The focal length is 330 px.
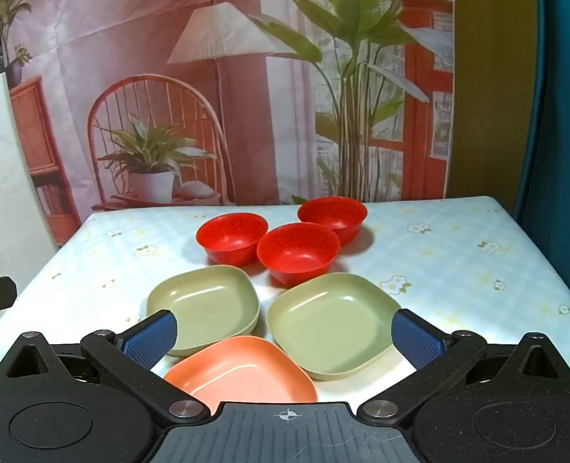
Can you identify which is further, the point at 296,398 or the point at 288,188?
the point at 288,188

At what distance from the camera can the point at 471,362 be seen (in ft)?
0.23

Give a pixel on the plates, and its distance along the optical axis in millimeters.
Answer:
(291,332), 394 millimeters

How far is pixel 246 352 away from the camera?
351 millimetres

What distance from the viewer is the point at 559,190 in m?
0.41

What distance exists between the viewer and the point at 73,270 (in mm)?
557

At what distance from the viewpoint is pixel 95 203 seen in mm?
896

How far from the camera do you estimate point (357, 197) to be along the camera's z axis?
2.486ft

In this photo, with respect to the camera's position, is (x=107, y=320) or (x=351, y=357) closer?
(x=351, y=357)

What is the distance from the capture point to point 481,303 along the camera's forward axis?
39.5 centimetres

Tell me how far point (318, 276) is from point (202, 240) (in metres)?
0.21

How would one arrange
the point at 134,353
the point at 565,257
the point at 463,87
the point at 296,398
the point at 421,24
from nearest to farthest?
the point at 134,353 < the point at 296,398 < the point at 565,257 < the point at 421,24 < the point at 463,87

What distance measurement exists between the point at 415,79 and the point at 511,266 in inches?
16.21

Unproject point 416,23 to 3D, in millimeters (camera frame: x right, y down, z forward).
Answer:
(264, -418, 532)

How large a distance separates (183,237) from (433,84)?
600 mm

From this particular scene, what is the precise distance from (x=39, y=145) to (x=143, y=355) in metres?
1.06

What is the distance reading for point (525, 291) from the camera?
0.40 meters

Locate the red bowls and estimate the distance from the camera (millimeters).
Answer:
(282,243), 517 millimeters

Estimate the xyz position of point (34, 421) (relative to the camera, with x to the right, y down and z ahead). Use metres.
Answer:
(-0.047, 0.036, 0.041)
